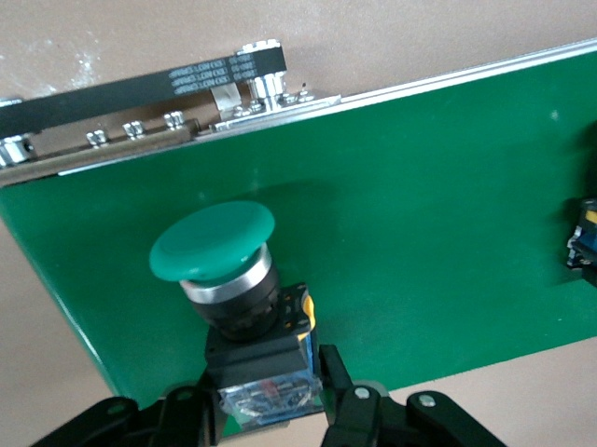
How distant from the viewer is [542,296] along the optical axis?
178 mm

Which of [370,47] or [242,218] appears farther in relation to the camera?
[370,47]

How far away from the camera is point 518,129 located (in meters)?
0.144

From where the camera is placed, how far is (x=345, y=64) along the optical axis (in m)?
0.189

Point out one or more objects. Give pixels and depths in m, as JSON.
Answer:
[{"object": "green button", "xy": [239, 307], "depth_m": 0.105}]

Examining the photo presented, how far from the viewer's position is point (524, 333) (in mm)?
185

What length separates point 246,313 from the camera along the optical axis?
0.107m

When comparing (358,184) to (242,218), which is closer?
(242,218)

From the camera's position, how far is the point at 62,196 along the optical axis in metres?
0.130

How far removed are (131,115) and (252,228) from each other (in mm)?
116

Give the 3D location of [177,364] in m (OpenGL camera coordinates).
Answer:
(-0.057, -0.064, -0.167)

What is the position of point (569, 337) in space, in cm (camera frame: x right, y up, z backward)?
(14.2, -5.8, -19.0)

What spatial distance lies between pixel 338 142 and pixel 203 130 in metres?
0.050

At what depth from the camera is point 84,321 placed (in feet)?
0.505

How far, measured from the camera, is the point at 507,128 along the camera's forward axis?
14.3cm

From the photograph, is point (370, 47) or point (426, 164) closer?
point (426, 164)

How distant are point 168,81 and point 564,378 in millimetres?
392

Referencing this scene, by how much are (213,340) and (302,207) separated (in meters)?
0.059
